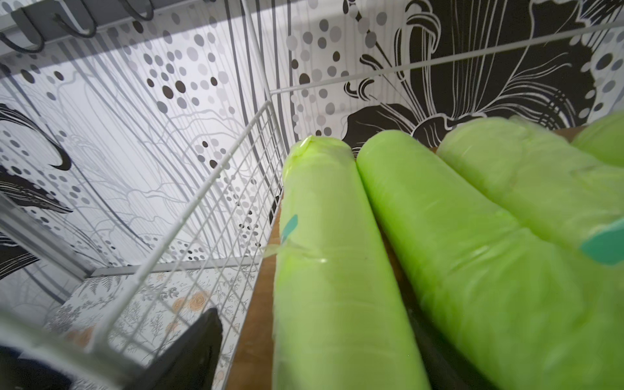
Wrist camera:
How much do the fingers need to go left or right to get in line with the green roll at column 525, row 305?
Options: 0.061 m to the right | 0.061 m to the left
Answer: 0.061 m to the right
